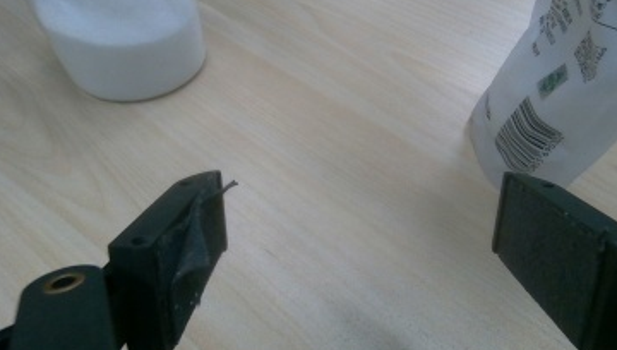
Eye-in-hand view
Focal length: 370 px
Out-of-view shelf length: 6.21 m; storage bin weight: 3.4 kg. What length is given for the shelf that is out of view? The shelf's length is given as 6.21 m.
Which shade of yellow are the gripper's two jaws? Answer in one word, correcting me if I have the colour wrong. Black
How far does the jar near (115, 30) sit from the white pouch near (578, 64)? approx. 20.3 cm
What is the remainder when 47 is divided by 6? The remainder is 5.
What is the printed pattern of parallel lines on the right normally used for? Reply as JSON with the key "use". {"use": "being scanned to identify a product"}
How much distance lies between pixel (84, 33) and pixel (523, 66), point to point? approx. 20.9 cm
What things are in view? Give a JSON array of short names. ["white rounded container", "white packet with a barcode", "two gripper jaws", "wood-grain tabletop"]
